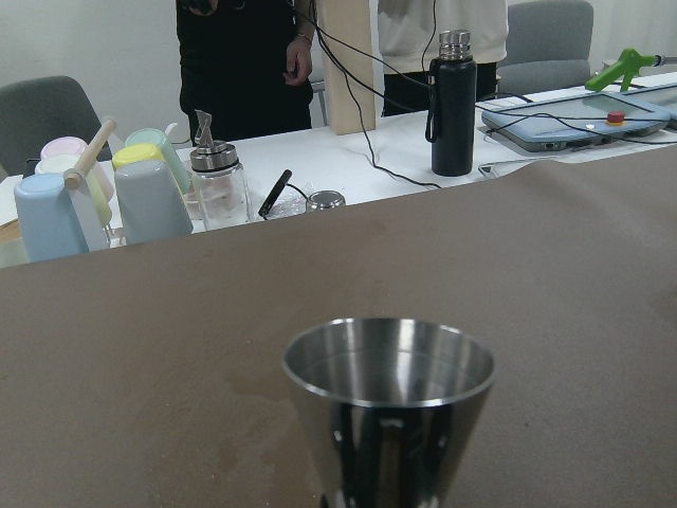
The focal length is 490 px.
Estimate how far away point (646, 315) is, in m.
0.338
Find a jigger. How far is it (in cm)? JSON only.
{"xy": [400, 433], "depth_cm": 16.2}
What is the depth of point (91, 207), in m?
0.504
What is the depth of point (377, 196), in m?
0.801
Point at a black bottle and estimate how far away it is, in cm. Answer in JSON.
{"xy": [452, 79], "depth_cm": 76.6}
